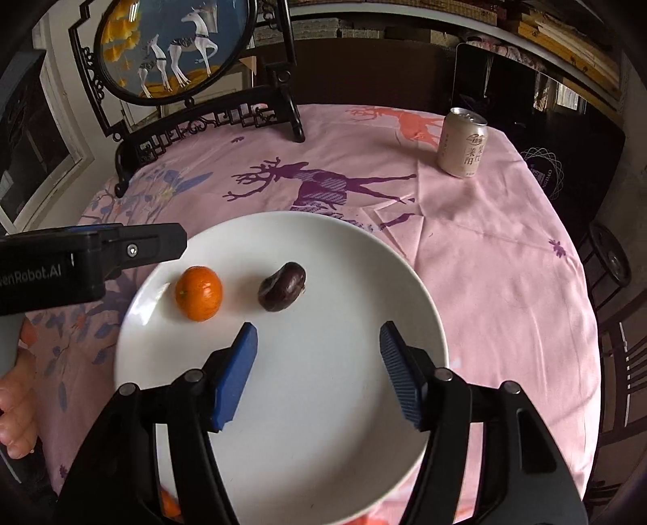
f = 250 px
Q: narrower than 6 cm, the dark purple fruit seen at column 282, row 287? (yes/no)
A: Yes.
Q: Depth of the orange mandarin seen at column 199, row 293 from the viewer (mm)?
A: 174 mm.
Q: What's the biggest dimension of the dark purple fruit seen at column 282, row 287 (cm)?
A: 4.3 cm.
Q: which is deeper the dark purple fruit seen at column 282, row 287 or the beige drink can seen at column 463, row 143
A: The beige drink can.
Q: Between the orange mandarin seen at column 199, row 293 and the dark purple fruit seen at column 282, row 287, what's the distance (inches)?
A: 2.6 in.
